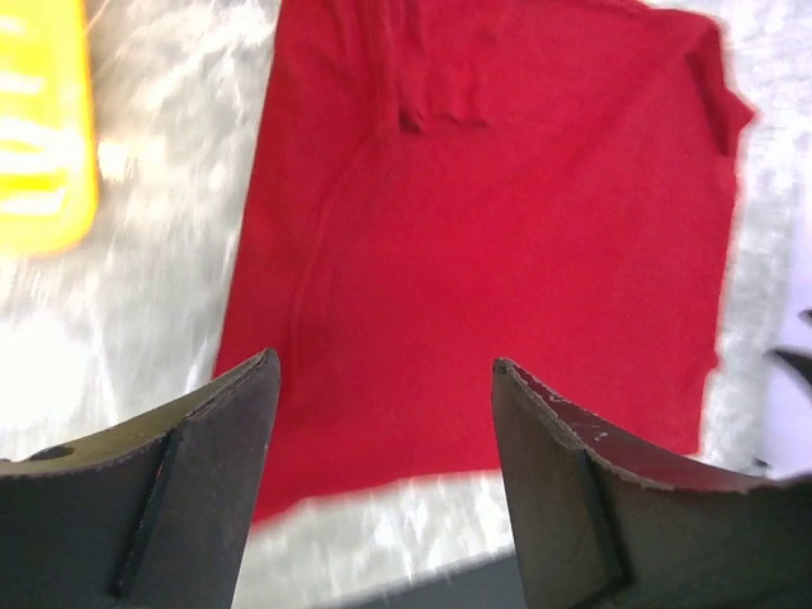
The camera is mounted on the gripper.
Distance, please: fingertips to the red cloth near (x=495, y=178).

roughly 29.4 cm

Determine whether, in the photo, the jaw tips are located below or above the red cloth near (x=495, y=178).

below

